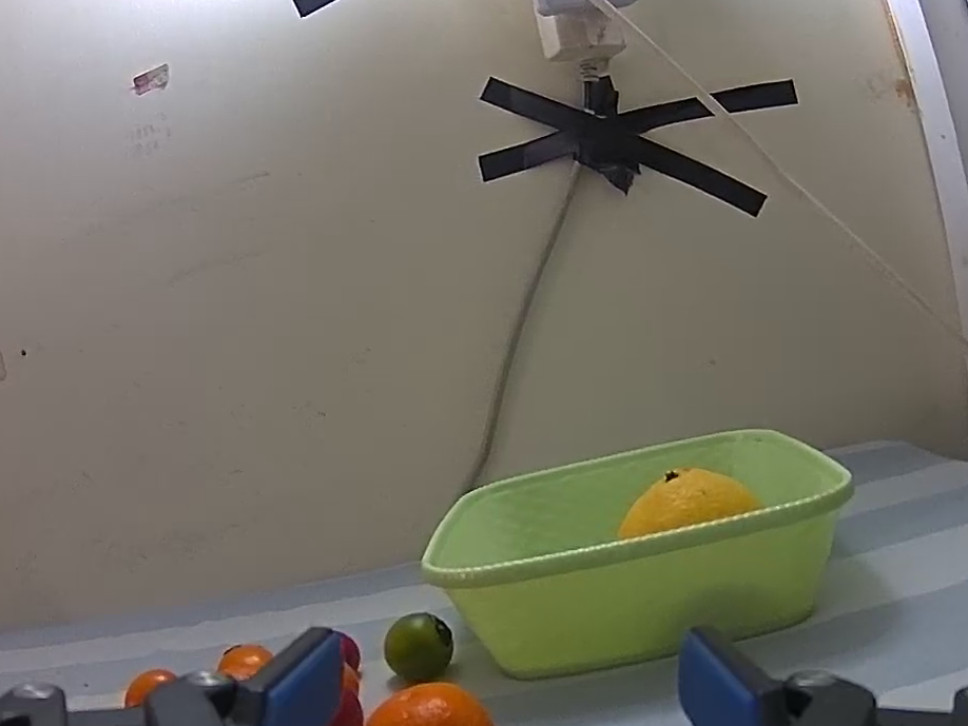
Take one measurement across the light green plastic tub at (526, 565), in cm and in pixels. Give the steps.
Real size ≈ 15.1 cm
Edge pixels: (448, 595), (838, 513)
Size in pixels = sqrt((838 - 448)^2 + (595 - 513)^2) = 399 px
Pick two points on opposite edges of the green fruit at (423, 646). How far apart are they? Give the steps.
Real size ≈ 3.2 cm
Edge pixels: (383, 655), (453, 641)
Size in pixels = sqrt((453 - 383)^2 + (655 - 641)^2) = 71 px
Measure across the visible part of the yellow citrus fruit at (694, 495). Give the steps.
Real size ≈ 4.9 cm
Edge pixels: (627, 510), (744, 485)
Size in pixels = sqrt((744 - 627)^2 + (510 - 485)^2) = 120 px
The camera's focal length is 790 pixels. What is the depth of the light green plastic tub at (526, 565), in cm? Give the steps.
Distance from the camera = focal length * real size / size in pixels = 790 * 15.1 / 399 = 29.9 cm
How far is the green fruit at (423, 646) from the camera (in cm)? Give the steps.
Distance from the camera = focal length * real size / size in pixels = 790 * 3.2 / 71 = 35.6 cm
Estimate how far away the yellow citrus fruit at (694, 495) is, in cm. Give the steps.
Distance from the camera = focal length * real size / size in pixels = 790 * 4.9 / 120 = 32.3 cm
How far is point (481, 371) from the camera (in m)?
0.550
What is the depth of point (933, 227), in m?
0.531
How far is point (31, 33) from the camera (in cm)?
49.4
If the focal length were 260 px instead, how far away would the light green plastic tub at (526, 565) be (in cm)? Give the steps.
Distance from the camera = focal length * real size / size in pixels = 260 * 15.1 / 399 = 9.8 cm
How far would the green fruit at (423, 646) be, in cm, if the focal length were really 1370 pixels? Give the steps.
Distance from the camera = focal length * real size / size in pixels = 1370 * 3.2 / 71 = 61.7 cm
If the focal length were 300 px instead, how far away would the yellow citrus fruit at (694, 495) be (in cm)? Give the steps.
Distance from the camera = focal length * real size / size in pixels = 300 * 4.9 / 120 = 12.2 cm
